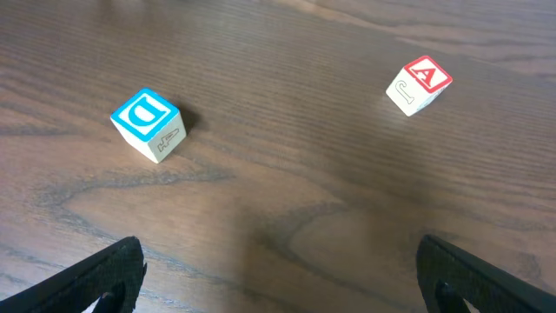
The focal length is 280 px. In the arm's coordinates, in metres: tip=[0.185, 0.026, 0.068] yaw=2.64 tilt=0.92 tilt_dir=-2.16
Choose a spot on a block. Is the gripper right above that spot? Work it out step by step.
Block: pixel (148, 121)
Spot straight below the gripper: (259, 277)
Gap right in the picture ≈ -0.071 m
Gap up in the picture ≈ 0.081 m
Picture right, in the arm's axes = (cos(yaw), sin(yaw)) = (cos(2.64), sin(2.64)) = (-0.877, 0.481)
Picture up, in the arm's axes = (-sin(yaw), cos(yaw)) = (-0.481, -0.877)
Move = gap right * picture right + gap up * picture up = -0.071 * (-0.877, 0.481) + 0.081 * (-0.481, -0.877) = (0.023, -0.105) m
New position = tip + move = (0.185, 0.026) + (0.023, -0.105) = (0.208, -0.079) m
Length of the move = sqrt(0.023^2 + (-0.105)^2) = 0.107 m
Lined up (within 0.02 m)? 0.107 >= 0.02, so no
